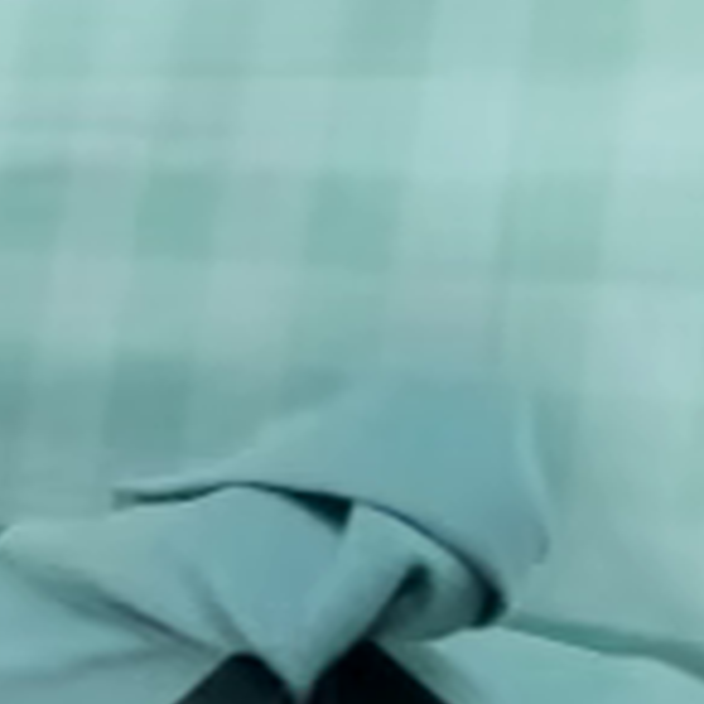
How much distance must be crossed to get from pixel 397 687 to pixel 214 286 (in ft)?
1.046

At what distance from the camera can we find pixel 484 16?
44.8 cm

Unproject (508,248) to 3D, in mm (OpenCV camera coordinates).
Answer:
(59, -39, 425)

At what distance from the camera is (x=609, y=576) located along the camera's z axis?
1.274 feet

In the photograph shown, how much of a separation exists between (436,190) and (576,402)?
10.0 centimetres

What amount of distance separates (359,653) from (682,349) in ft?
0.842

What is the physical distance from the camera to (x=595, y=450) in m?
0.399

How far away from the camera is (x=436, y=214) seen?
1.432 feet

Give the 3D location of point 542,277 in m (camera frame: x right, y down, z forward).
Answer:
(0.071, -0.028, 0.418)

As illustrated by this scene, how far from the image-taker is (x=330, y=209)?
451 millimetres

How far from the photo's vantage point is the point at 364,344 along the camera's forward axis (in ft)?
1.425

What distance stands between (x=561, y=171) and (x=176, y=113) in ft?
0.555

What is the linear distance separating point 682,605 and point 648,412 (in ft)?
0.223

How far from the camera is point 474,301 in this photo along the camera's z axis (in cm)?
42.5

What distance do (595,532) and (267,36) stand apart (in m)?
0.247

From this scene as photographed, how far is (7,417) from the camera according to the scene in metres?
0.480

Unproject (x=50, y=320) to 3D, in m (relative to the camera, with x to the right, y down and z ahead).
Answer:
(-0.132, -0.014, 0.482)

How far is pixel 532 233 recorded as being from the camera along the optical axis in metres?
0.423
